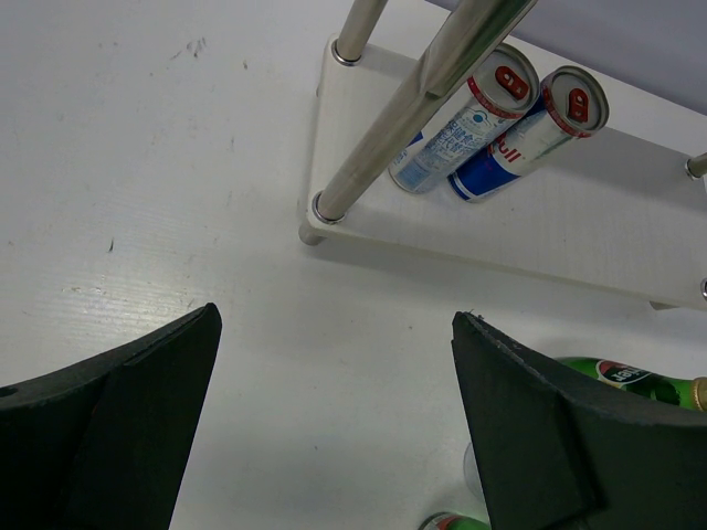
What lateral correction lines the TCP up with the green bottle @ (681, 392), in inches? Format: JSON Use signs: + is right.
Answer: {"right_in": 9.6}
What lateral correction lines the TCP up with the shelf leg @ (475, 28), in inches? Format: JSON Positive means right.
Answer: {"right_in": 2.1}
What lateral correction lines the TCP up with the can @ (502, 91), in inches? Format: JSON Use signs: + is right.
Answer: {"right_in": 3.9}
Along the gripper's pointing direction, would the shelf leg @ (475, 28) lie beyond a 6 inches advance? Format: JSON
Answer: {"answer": false}
